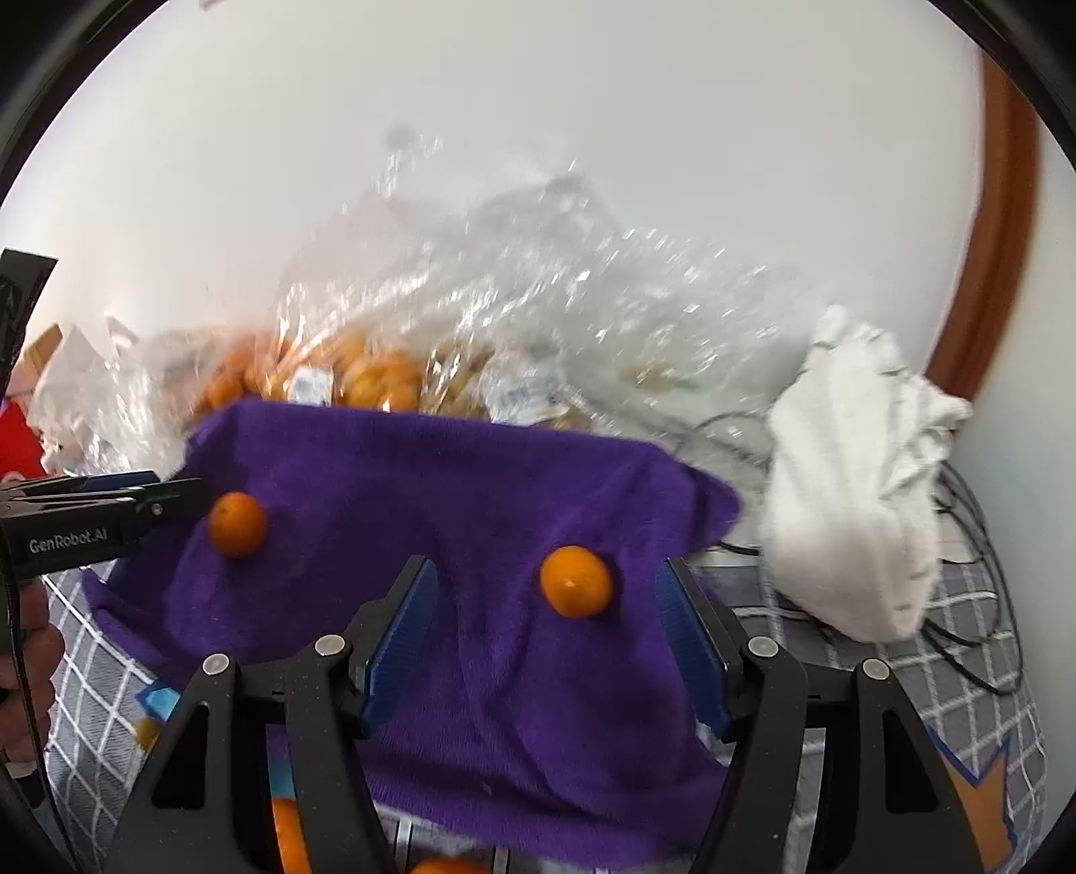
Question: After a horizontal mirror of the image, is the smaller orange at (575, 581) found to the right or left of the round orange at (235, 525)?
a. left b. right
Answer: a

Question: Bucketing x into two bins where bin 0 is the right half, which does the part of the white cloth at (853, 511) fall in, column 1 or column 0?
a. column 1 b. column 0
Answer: b

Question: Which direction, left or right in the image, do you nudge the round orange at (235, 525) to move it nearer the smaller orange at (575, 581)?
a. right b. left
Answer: a

